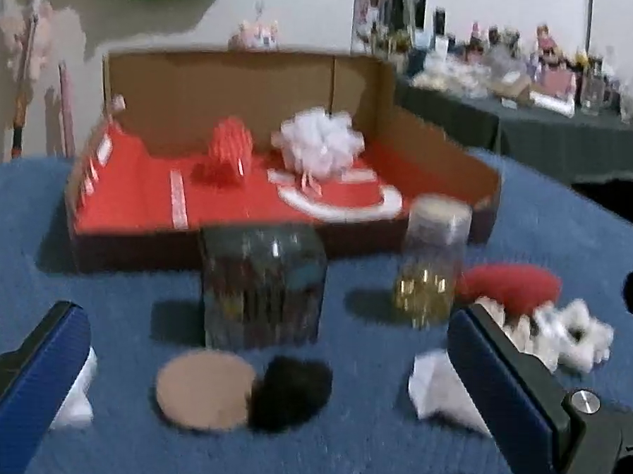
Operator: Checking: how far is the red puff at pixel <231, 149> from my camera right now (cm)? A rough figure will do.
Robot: 45 cm.
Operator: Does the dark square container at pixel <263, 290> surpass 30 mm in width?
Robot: Yes.
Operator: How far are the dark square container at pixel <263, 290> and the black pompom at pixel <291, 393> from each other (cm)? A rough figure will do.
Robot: 6 cm.
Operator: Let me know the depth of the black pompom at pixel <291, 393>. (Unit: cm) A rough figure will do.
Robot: 18 cm.
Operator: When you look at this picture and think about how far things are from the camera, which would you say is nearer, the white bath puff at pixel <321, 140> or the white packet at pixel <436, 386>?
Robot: The white packet.
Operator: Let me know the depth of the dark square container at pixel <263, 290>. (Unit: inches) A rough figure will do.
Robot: 9 in.
